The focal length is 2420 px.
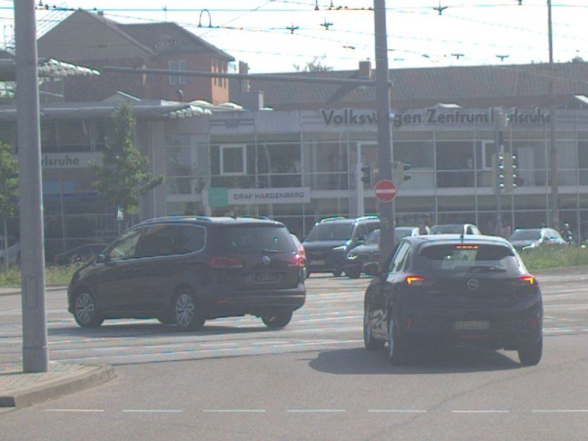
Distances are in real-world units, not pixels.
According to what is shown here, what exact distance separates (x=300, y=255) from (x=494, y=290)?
1006 centimetres

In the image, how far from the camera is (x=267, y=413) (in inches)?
806

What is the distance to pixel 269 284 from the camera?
35950 mm

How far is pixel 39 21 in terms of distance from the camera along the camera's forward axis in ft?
79.0

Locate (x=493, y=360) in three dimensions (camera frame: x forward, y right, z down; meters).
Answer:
(27.37, 2.26, 1.57)

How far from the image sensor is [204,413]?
67.2 feet

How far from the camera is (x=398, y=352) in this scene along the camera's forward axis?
1134 inches

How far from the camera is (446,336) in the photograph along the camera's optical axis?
26199 mm

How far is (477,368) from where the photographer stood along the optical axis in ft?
86.6

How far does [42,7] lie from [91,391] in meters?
4.07

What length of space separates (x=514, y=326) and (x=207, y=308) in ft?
36.0

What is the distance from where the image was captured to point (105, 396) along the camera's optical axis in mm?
21979

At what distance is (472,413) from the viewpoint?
67.4ft

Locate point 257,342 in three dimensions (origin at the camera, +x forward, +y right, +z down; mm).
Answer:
(31622, -469, 1577)

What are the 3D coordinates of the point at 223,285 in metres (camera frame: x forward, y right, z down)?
(36.63, -1.07, 0.98)
